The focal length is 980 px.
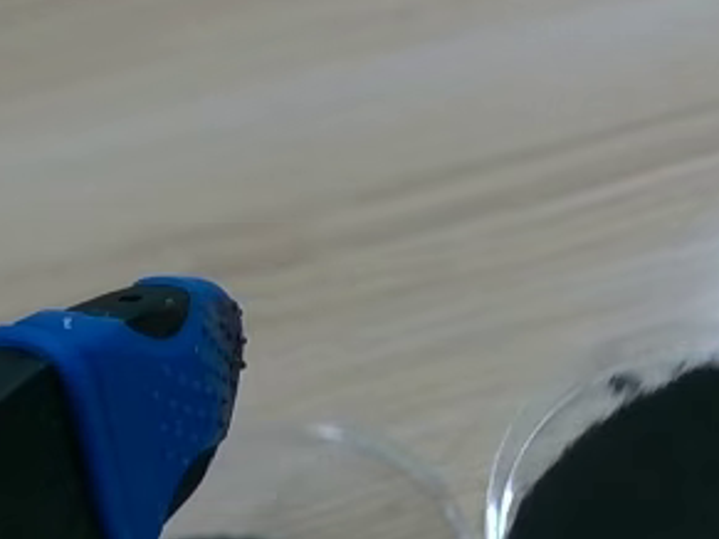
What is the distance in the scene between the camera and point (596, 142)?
0.254 m

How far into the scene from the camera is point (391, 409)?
22.0 centimetres

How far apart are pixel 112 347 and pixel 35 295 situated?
17.4 centimetres

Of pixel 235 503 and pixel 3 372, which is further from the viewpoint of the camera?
pixel 235 503

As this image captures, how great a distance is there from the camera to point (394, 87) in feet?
0.913

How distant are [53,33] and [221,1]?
52 mm

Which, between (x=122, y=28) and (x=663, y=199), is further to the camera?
(x=122, y=28)

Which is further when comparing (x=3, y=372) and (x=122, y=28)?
(x=122, y=28)

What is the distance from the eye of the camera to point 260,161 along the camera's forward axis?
271 mm

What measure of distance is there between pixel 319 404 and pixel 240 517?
3.0cm

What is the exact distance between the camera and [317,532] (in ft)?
0.676

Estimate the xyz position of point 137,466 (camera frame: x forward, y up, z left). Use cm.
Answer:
(10.0, -2.0, 2.2)

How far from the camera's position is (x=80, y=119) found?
0.293 m

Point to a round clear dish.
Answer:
(510,478)

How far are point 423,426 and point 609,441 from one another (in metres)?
0.041

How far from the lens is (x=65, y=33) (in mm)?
317

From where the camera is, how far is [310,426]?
8.71 inches

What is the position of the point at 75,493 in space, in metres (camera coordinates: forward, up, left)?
(0.094, -0.021, 0.026)
